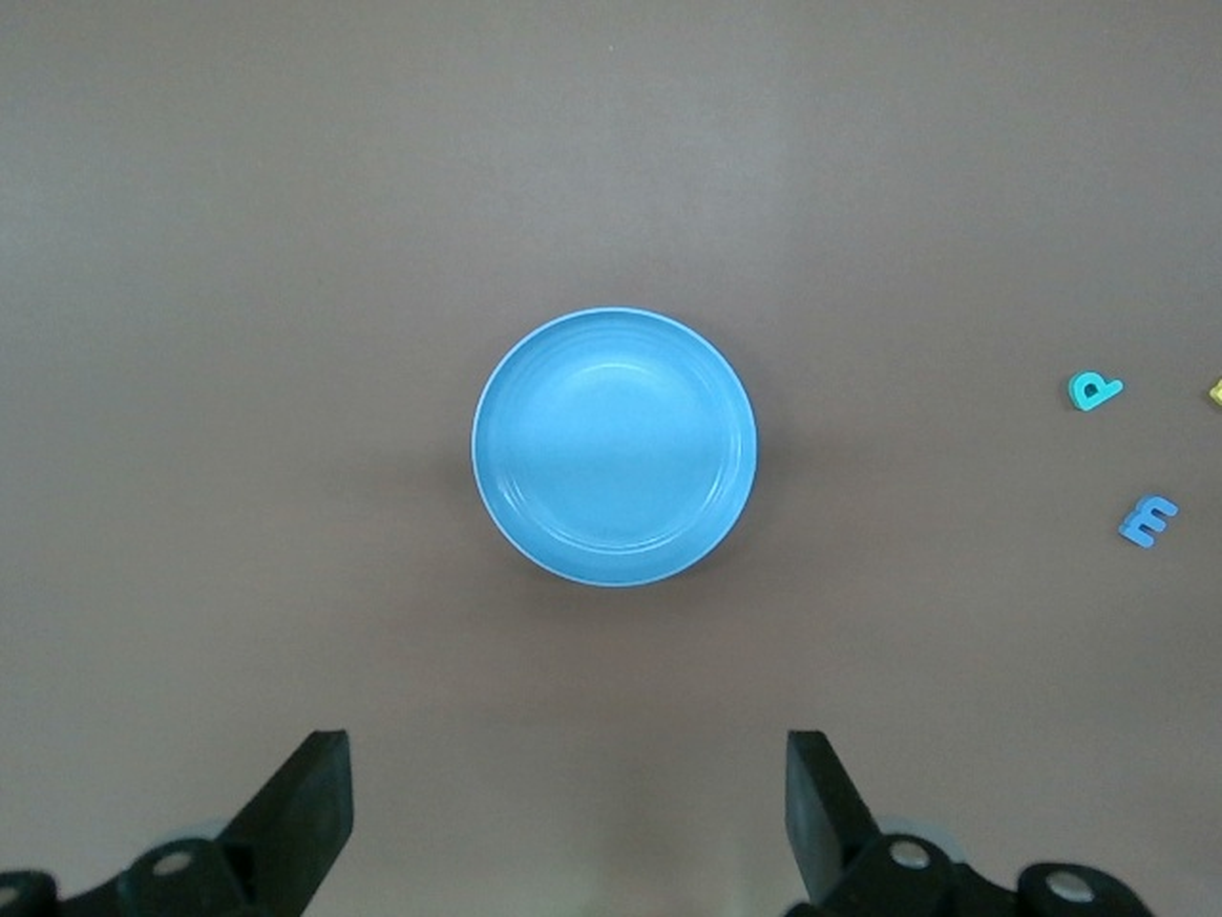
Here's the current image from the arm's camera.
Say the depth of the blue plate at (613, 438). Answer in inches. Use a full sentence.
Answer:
The camera is separated from the blue plate at (613, 438) by 20.7 inches.
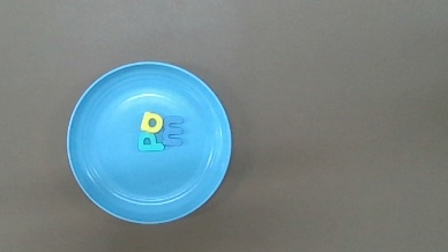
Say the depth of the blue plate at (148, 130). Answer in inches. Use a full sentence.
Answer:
The camera is separated from the blue plate at (148, 130) by 21.7 inches.
